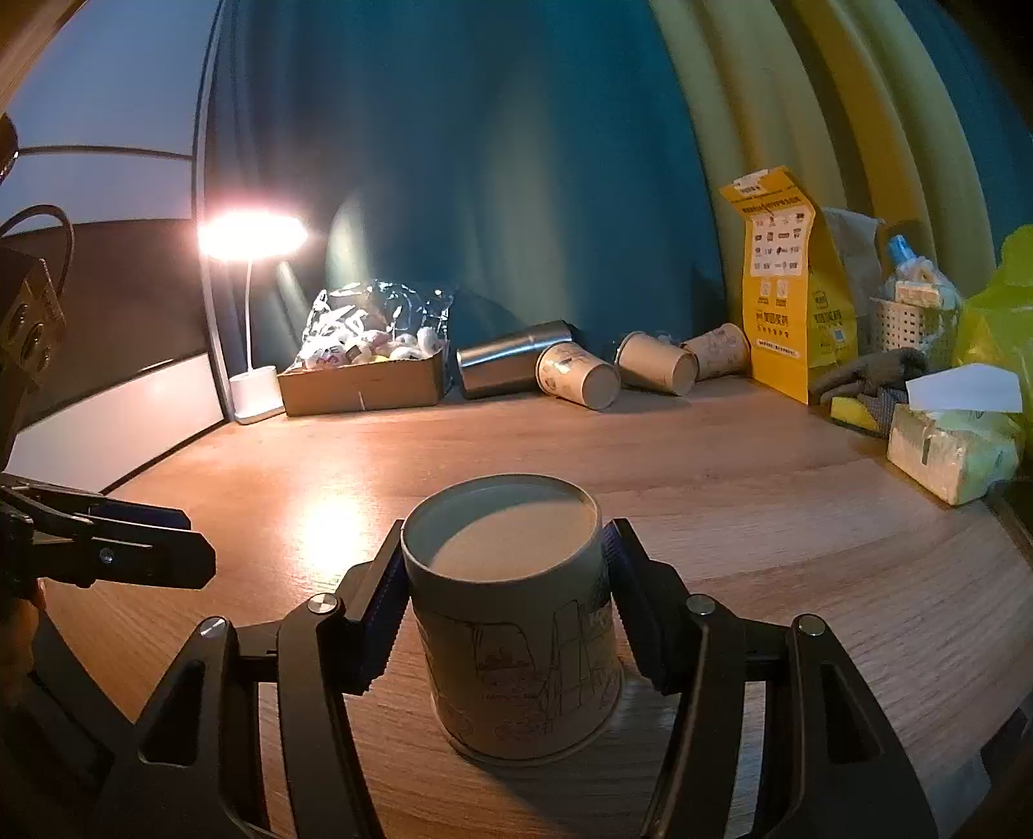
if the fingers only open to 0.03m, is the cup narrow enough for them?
No
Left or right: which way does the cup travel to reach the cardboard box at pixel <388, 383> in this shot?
left
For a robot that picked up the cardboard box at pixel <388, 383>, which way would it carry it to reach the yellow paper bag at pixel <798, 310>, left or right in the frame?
right
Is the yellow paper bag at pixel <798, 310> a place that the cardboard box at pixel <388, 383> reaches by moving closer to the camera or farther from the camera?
closer
